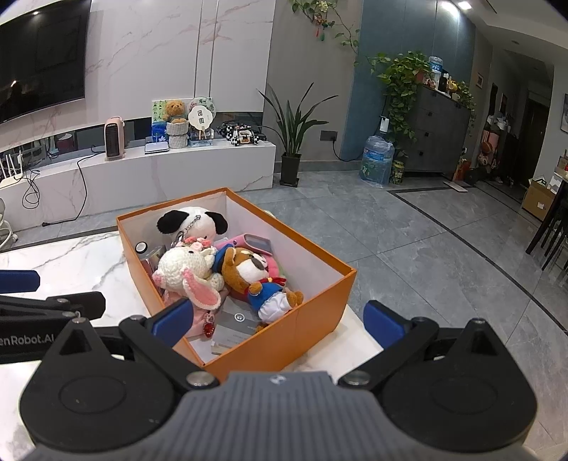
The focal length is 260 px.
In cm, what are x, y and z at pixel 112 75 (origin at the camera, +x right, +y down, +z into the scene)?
(-100.5, -98.5, 113.3)

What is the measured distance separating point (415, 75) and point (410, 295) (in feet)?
6.316

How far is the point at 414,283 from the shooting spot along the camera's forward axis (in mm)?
1103

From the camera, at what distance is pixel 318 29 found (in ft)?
4.970

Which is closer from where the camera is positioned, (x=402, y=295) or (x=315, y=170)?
(x=402, y=295)

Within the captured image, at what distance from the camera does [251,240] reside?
0.391 meters

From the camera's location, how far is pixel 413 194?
2086 millimetres

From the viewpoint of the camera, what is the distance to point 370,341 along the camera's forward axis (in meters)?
0.360

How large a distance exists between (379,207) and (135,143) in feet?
5.759

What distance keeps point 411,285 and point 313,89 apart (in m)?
1.572

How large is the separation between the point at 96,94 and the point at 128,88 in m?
0.213

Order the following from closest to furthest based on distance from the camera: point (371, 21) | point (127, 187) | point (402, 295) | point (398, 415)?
point (398, 415)
point (402, 295)
point (127, 187)
point (371, 21)

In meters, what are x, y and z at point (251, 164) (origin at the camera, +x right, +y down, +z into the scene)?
(-0.175, -0.478, 1.653)

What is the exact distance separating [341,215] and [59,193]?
171.5cm

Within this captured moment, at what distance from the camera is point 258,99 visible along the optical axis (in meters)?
1.670

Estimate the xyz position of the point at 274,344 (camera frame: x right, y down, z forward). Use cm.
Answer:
(-0.5, 10.9, 26.1)

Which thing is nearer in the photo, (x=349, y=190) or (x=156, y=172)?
(x=156, y=172)

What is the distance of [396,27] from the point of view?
166.9cm

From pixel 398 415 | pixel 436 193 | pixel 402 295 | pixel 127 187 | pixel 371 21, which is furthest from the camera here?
pixel 436 193

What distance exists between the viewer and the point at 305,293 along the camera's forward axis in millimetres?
400

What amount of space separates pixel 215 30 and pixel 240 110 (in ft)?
2.005

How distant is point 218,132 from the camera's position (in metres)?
1.710
